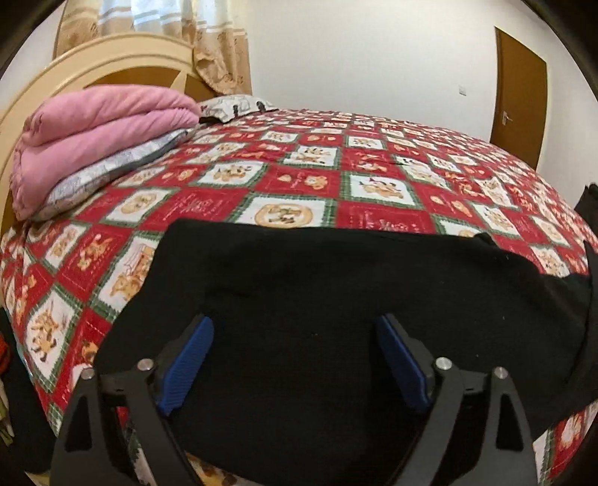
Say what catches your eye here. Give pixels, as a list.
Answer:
- brown door (520, 97)
- folded pink blanket (101, 135)
- cream headboard (93, 67)

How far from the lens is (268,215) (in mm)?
205

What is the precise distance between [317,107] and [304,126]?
5.060 ft

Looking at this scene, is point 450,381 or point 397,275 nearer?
point 450,381

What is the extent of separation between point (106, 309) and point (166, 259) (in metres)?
0.073

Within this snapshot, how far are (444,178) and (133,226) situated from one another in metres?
0.463

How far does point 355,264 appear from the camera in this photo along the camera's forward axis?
131 millimetres

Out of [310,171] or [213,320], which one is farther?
[310,171]

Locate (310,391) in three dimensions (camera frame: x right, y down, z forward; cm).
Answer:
(0.8, 5.9, 8.6)

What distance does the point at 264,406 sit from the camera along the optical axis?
8.1 cm

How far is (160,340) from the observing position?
0.319 feet

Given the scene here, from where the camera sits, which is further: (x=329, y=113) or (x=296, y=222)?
(x=329, y=113)

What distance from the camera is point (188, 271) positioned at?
0.127 metres

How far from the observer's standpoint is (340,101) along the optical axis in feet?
5.599

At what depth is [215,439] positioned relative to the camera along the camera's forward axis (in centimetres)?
6.7

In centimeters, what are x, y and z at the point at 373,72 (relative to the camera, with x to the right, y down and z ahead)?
(73.4, -164.4, 146.9)

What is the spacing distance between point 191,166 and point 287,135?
259 mm

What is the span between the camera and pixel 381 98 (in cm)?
161.1
